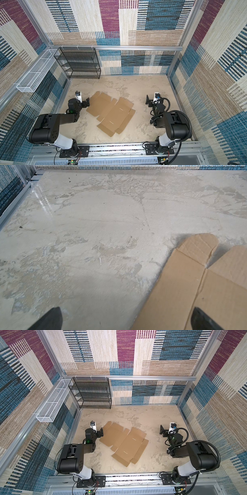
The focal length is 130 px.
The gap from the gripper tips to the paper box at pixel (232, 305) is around 15.1 centimetres.
